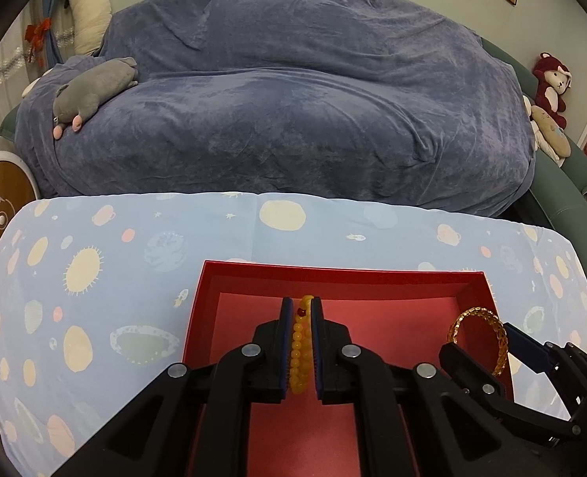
Which has the larger depth value, the wrinkled blue velvety cover seen at (286, 102) or the thin pale-blue cloth seen at (262, 228)?

The wrinkled blue velvety cover.

depth from camera for point (145, 252)
No need to be exact.

Approx. 223 millimetres.

What is the distance between the thin pale-blue cloth seen at (262, 228) and the wrinkled blue velvety cover seen at (286, 102), measured point to point? No need to be exact.

Approx. 501 millimetres.

how far is point (379, 58) from point (258, 256) in real life
No need to be exact.

Approx. 988 millimetres.

Measure point (268, 88) to point (363, 153), straight line. No need to be exact.

Approx. 351 millimetres.

What's the depth of point (342, 434) in this frame? No need to be exact.

Approx. 134 millimetres.

Find the distance between point (335, 86) and the camera. No need to be exact.

Approx. 664 millimetres.

Let me check the distance from point (342, 434) to point (145, 252). No need to be exact.

Approx. 249 millimetres.

